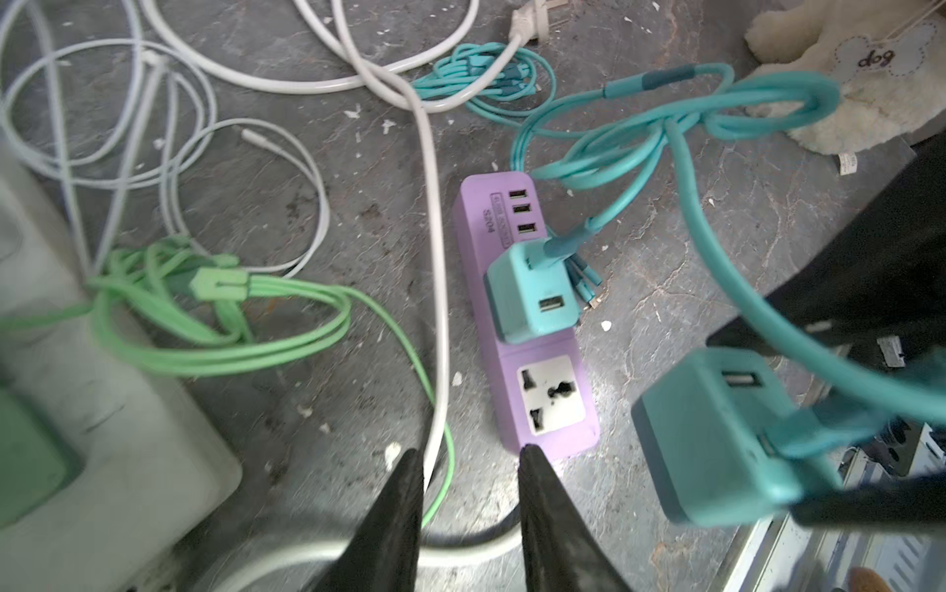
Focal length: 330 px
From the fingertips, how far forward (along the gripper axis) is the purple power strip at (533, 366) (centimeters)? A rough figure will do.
8 cm.

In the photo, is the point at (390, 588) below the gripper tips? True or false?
True.

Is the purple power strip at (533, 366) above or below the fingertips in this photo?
Above.

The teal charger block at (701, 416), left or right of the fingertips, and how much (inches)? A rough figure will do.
3 in right.

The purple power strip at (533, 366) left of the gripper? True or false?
False.

